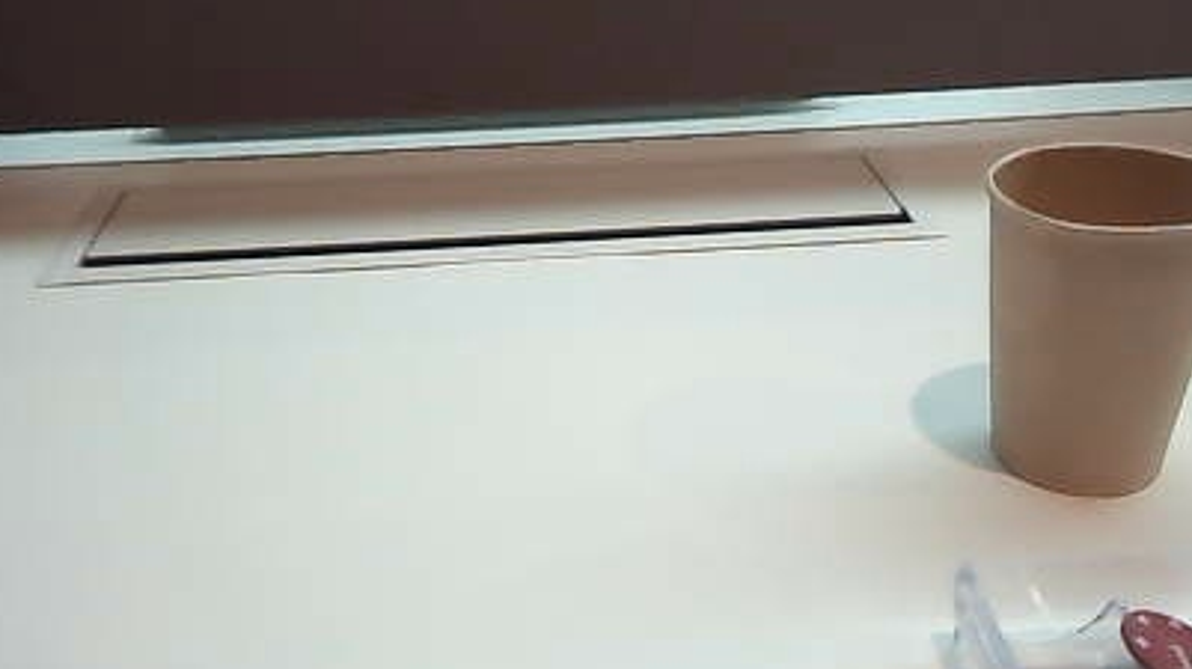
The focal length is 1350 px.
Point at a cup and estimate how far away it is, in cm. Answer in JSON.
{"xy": [1116, 239], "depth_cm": 36.9}
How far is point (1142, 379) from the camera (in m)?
0.392
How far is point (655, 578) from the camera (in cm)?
38.3
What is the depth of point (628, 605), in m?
0.372
